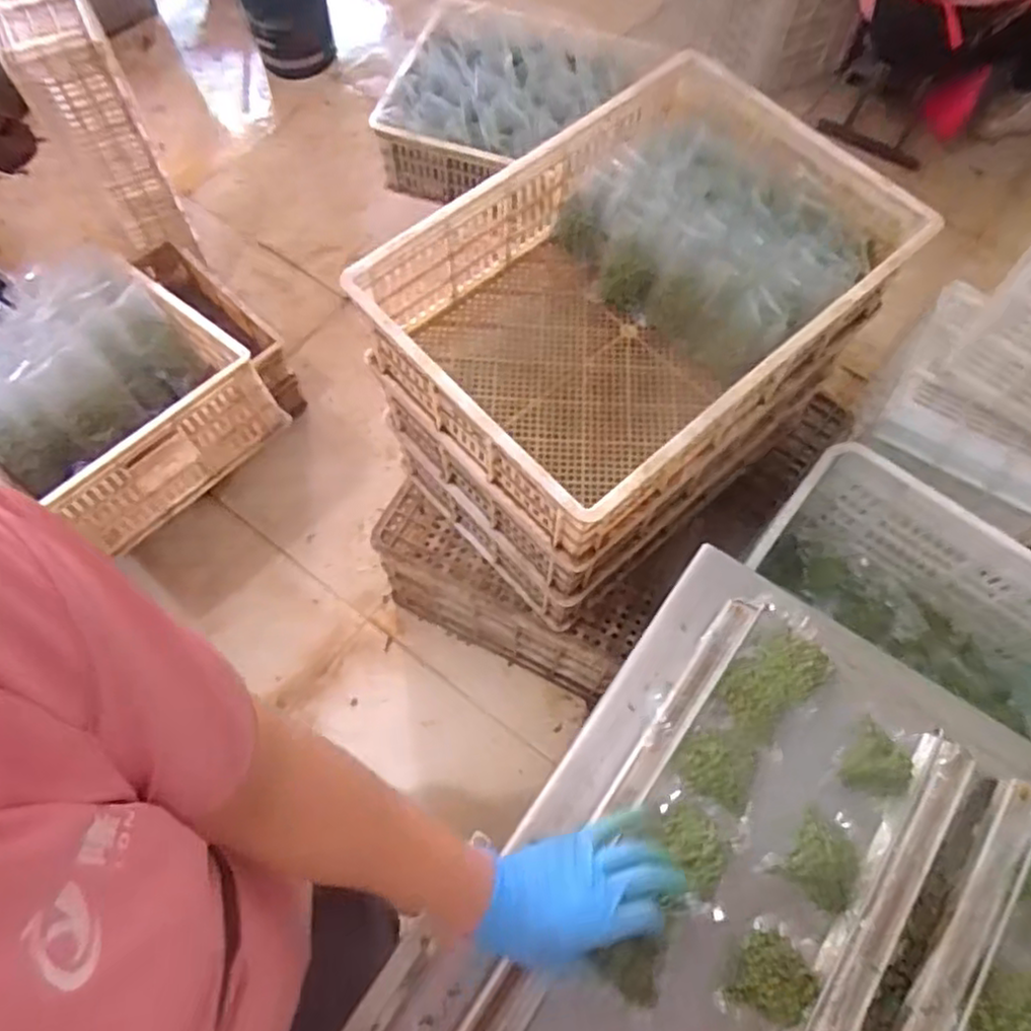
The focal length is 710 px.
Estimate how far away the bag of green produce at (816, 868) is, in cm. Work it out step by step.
Endpoints: (785, 854), (853, 897)
Real span ≈ 6.8 cm
Span in the image = √((853 - 785)² + (897 - 854)²) = 80 px
Depth = focal length × real span / span in the image = 710 × 6.8 / 80 = 60.4 cm
